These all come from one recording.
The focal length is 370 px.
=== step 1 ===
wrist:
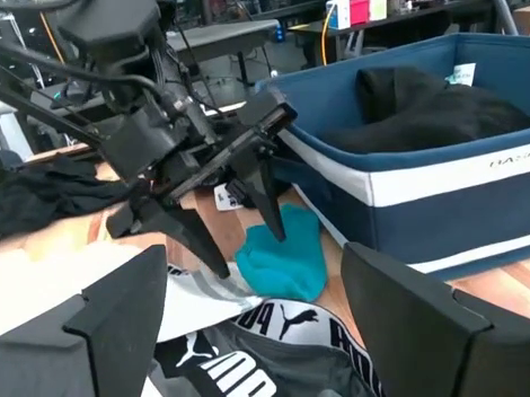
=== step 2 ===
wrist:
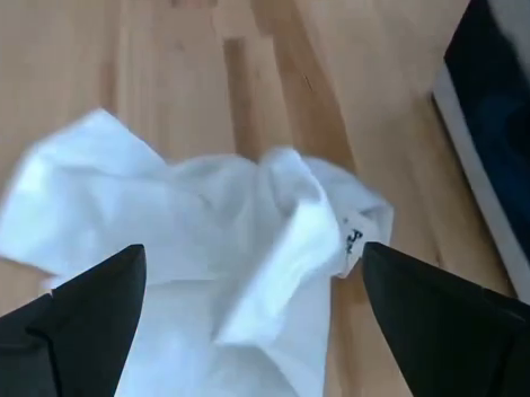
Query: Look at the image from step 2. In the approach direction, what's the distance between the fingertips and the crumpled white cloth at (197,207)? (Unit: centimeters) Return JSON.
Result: {"value_cm": 13.8}
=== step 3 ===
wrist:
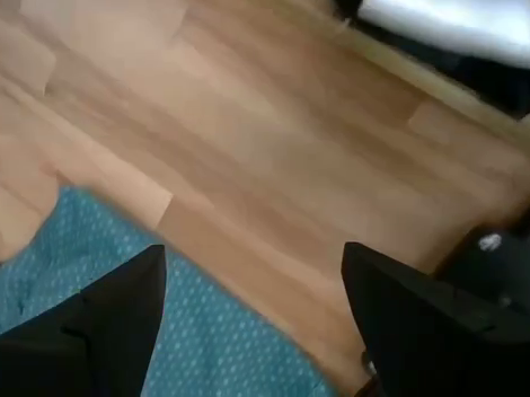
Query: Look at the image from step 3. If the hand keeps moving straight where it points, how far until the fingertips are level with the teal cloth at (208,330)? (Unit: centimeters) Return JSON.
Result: {"value_cm": 12.7}
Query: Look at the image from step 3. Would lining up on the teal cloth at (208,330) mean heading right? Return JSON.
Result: {"value": false}
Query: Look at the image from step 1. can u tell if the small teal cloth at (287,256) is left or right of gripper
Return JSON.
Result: {"value": "right"}
